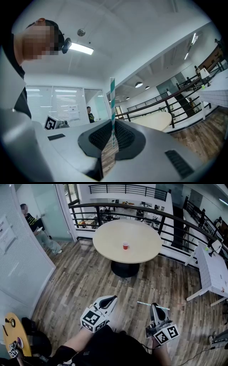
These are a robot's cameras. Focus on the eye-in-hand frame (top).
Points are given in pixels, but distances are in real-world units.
I'd like to know the distance between the point at (85, 108) and the point at (143, 119). Round it.
=> 179 centimetres.
Is the point at (159, 79) nearer than 1000 centimetres to the camera or not? (yes/no)
=> Yes.
the depth at the point at (105, 70)? Round it.
=> 291 centimetres.
How much distance separates the camera from the point at (85, 108)? Round it.
=> 168 centimetres.
depth from camera for the point at (143, 119)
Round it.
=> 109 centimetres.
